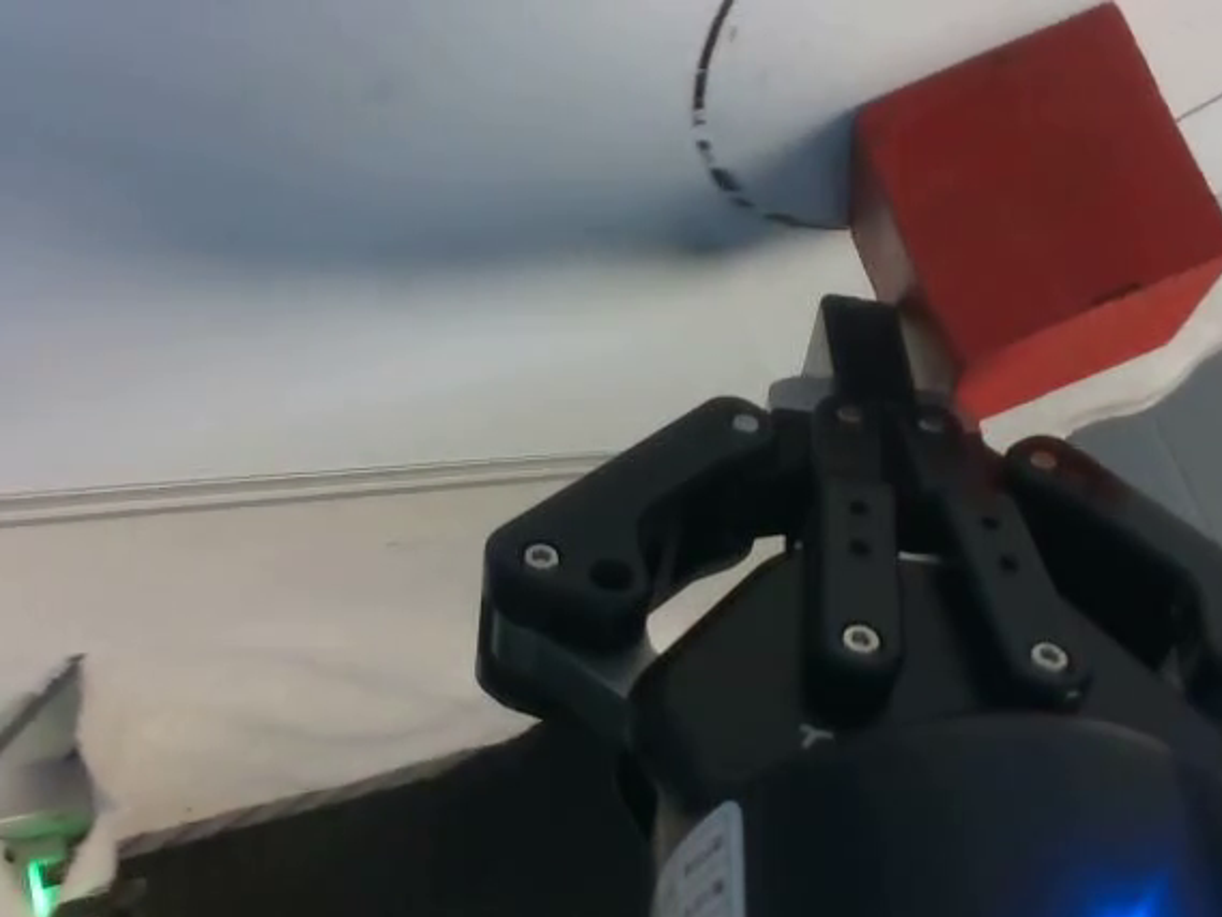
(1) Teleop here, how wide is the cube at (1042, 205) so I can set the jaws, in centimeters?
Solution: 4.7
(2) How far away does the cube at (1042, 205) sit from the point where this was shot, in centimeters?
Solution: 21.3
